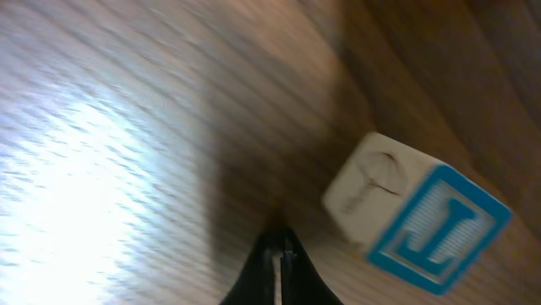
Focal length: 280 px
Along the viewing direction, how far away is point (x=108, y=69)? About 7.3 centimetres
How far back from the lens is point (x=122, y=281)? About 9.2 centimetres
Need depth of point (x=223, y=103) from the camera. About 8.0 centimetres
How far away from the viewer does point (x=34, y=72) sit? About 7.1 centimetres
